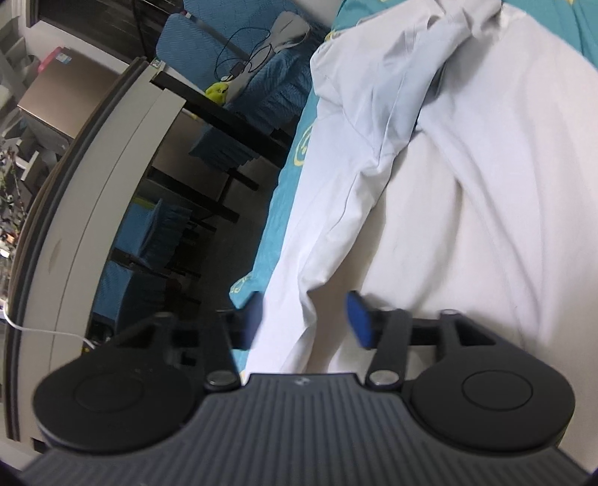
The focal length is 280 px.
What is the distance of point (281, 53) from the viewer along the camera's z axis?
2.441 ft

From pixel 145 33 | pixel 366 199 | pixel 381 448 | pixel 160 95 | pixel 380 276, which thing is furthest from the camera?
pixel 145 33

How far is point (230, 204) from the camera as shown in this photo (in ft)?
5.595

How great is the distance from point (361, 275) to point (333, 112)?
0.696 ft

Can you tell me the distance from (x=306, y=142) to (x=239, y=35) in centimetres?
103.3

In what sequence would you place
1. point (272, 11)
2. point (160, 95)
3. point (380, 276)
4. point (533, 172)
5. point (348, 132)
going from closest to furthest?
point (533, 172)
point (380, 276)
point (348, 132)
point (160, 95)
point (272, 11)

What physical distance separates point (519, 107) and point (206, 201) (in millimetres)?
1475

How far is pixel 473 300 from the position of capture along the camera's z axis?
11.7 cm

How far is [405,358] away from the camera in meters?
0.064

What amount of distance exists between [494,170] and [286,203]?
0.246 meters

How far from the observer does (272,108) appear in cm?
96.7

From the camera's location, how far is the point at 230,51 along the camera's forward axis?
3.454 feet

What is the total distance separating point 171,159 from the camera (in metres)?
1.382

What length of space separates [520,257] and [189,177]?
161.9cm

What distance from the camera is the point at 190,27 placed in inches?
37.19

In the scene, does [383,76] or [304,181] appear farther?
[304,181]

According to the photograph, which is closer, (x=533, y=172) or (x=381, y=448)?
(x=381, y=448)

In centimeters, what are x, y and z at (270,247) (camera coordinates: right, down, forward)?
(-3.9, 1.9, 32.2)

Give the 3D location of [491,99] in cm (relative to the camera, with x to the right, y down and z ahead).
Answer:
(13.0, -9.2, 14.5)

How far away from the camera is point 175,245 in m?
1.577

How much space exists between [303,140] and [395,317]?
333 millimetres

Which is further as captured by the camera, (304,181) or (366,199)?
(304,181)

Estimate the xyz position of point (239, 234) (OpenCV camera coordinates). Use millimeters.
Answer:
(-338, 13, 1444)
